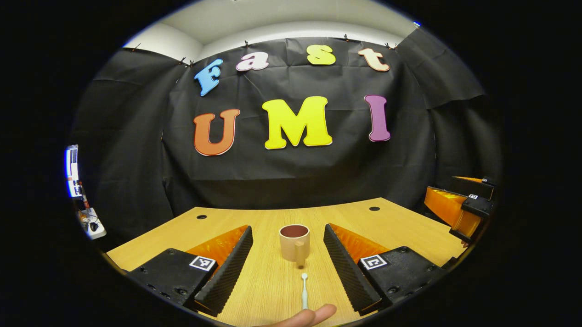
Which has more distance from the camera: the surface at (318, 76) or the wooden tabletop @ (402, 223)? surface at (318, 76)
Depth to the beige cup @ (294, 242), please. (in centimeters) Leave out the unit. 27.8
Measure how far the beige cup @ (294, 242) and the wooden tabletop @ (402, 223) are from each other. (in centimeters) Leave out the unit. 41.5
